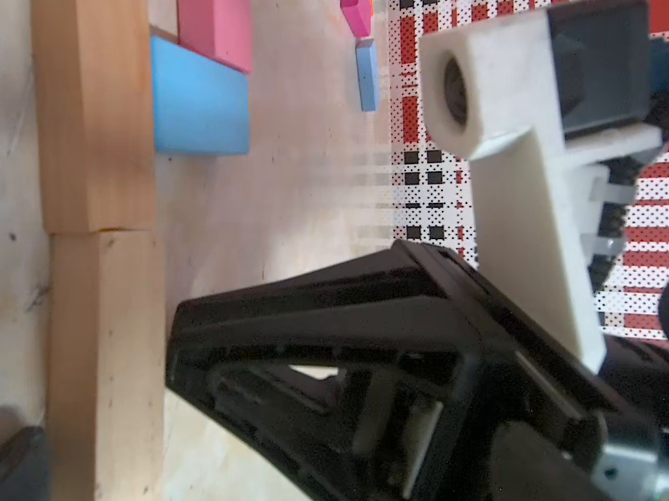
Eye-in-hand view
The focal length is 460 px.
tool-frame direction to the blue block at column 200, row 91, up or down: up
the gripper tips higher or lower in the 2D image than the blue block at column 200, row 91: lower
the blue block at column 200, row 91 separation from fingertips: 9 centimetres
